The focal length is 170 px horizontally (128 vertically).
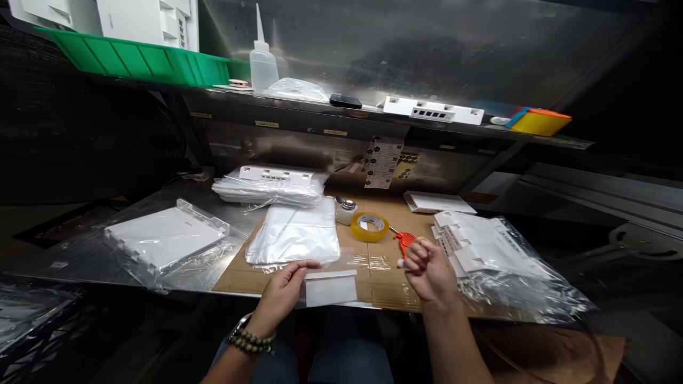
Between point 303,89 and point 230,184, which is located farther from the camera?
point 230,184

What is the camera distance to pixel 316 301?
0.30 meters

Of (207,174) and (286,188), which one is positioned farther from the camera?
(207,174)

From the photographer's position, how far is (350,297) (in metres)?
0.32

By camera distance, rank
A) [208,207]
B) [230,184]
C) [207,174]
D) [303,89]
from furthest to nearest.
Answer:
[207,174] > [208,207] > [230,184] > [303,89]

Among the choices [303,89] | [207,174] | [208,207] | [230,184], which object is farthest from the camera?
[207,174]

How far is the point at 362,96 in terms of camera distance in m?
0.47

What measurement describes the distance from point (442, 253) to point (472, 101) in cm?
56.2

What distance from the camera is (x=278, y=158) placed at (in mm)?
693

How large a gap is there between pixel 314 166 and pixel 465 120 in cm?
49.9

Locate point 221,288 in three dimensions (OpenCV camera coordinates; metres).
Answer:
(-0.243, 0.260, 0.343)

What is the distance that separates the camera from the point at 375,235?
49.7 centimetres

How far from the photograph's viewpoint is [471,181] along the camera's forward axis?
27.54 inches

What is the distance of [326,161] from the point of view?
0.71m

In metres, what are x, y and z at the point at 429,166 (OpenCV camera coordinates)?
(0.349, -0.138, 0.640)

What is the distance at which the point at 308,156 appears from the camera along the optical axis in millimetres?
728

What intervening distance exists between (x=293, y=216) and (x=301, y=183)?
14.3 cm

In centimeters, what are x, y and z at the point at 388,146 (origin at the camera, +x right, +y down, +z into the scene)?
(15.6, -19.9, 53.1)

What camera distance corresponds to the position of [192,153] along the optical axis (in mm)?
661

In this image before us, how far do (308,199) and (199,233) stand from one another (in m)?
0.30

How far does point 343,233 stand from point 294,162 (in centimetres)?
42.4

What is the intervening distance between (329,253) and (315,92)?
0.52 metres

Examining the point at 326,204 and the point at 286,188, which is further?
the point at 326,204
